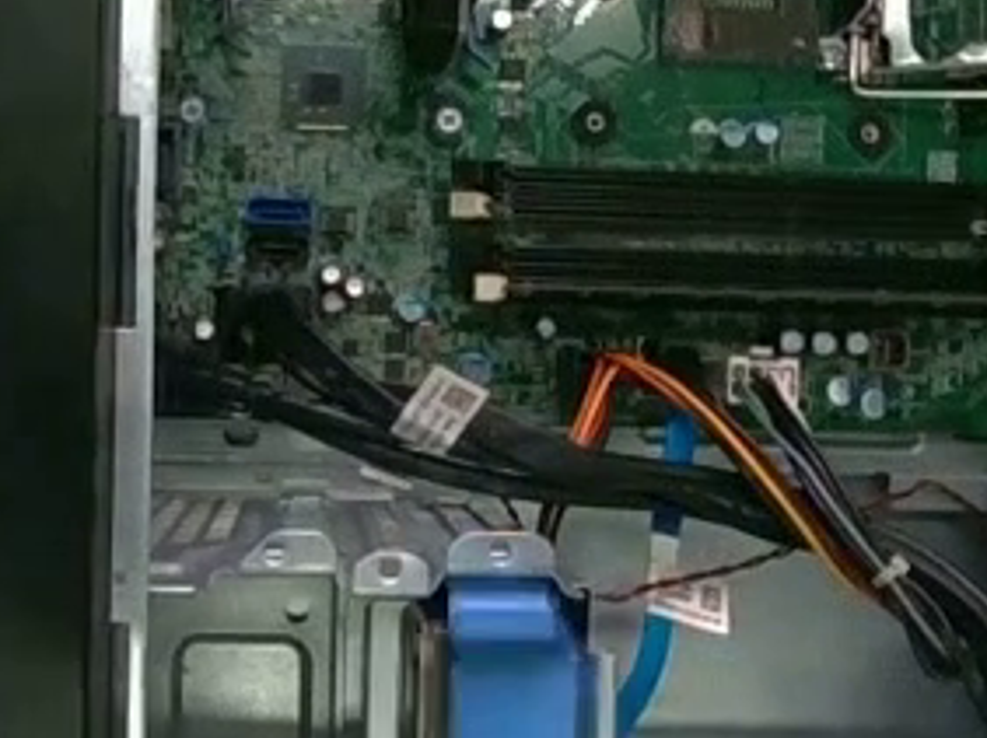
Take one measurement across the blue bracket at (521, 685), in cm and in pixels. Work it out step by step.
Physical size ≈ 2.3 cm
Edges: (449, 685), (586, 685)
Size in pixels = 586 − 449 = 137 px
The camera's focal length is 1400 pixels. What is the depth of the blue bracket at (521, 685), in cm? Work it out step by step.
Distance = focal length × physical size ÷ size in pixels = 1400 × 2.3 ÷ 137 = 23.5 cm
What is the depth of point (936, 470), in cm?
38.5
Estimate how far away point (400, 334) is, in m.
0.364
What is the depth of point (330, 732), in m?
0.376
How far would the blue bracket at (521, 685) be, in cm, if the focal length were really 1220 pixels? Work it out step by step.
Distance = focal length × physical size ÷ size in pixels = 1220 × 2.3 ÷ 137 = 20.5 cm
